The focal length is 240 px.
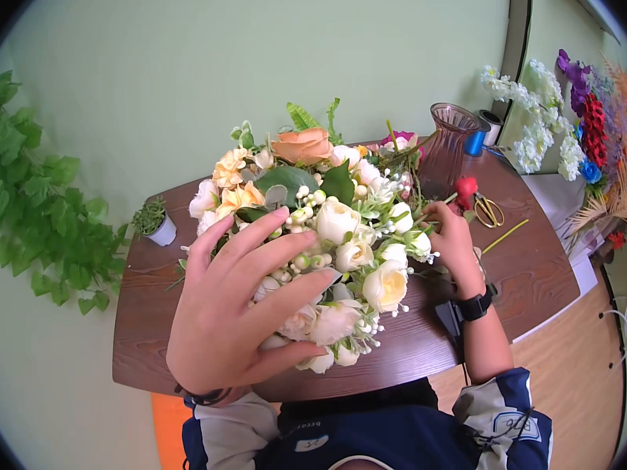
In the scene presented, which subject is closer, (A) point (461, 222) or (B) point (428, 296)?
(A) point (461, 222)

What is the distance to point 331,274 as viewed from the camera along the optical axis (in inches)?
6.12

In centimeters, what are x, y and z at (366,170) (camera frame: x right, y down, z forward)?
(5.1, -6.3, 22.6)

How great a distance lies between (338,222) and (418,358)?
1.085 ft

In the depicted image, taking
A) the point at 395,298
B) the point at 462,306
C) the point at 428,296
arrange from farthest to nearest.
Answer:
the point at 428,296, the point at 462,306, the point at 395,298

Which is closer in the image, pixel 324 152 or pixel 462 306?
pixel 324 152

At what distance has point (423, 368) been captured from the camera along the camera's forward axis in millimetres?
328

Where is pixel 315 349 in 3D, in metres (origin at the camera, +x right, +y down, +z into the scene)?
(0.001, 0.076, 0.149)

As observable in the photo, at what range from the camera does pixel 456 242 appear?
30.2 cm

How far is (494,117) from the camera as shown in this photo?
20.56 inches

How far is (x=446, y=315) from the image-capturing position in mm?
317

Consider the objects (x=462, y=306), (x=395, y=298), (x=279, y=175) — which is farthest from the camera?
(x=462, y=306)

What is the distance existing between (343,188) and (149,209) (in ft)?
1.803

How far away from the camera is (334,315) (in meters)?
0.144

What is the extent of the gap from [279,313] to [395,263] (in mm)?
77

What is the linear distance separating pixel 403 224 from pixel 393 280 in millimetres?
71

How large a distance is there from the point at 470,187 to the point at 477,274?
0.518 feet

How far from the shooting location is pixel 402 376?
329 mm

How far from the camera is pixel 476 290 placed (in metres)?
0.284

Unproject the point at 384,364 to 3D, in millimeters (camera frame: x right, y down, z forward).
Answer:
(116, 212, 340)

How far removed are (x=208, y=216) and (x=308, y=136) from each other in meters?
0.112

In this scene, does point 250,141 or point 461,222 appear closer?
point 250,141

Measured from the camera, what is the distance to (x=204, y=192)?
19.9cm
